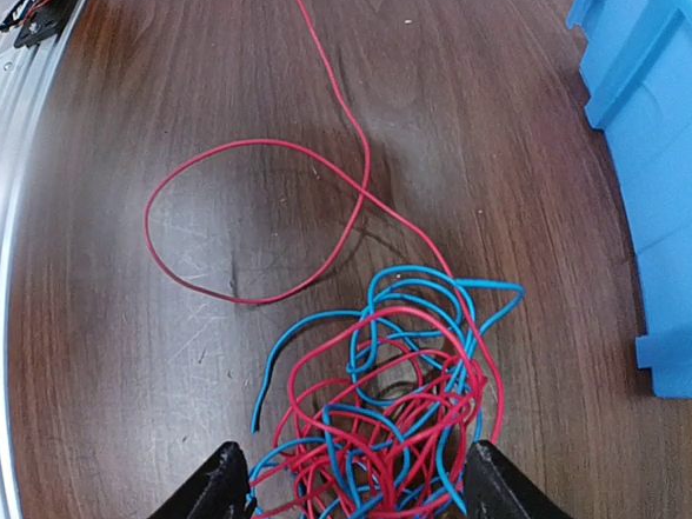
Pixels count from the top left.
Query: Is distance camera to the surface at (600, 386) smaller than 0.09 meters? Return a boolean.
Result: False
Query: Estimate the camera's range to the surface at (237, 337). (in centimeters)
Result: 18.0
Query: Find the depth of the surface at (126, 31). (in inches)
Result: 10.1
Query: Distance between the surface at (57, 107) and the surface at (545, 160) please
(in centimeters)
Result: 34.3
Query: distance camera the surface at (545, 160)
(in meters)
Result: 0.194
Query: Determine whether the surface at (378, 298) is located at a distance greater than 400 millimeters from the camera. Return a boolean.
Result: False
